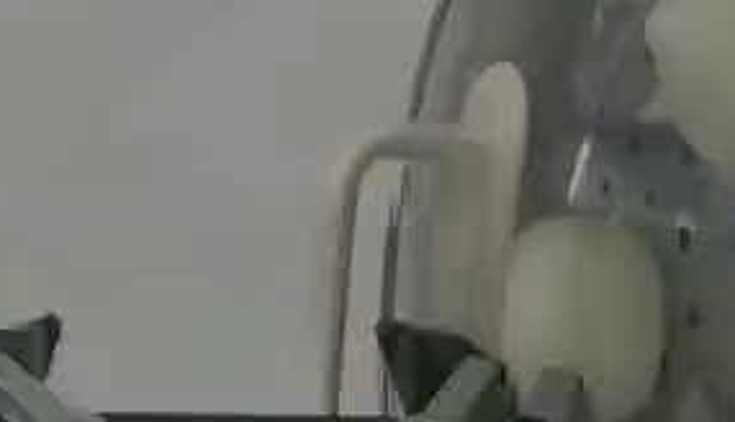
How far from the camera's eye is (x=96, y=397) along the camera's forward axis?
509mm

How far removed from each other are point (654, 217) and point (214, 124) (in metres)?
0.265

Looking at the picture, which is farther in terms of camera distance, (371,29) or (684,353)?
(371,29)

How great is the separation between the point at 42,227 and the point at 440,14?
11.17 inches

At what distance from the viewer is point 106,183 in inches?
19.23

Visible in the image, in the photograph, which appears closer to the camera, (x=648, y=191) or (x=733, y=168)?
(x=733, y=168)

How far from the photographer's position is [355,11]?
1.671 feet

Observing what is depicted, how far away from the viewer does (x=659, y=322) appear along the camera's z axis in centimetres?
30.2

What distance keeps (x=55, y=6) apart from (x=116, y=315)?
189mm

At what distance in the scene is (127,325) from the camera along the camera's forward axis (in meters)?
0.506

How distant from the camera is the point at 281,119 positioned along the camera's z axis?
20.02 inches

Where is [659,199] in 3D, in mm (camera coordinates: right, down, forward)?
(96, -5, 315)

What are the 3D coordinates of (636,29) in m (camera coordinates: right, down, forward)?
(0.093, -0.065, 0.322)

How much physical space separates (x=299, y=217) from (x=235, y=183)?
44mm

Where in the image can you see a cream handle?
(399, 230)

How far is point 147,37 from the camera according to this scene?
0.480 metres

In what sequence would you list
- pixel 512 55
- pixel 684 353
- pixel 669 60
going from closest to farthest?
pixel 669 60, pixel 684 353, pixel 512 55

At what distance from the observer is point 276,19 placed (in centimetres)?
49.7
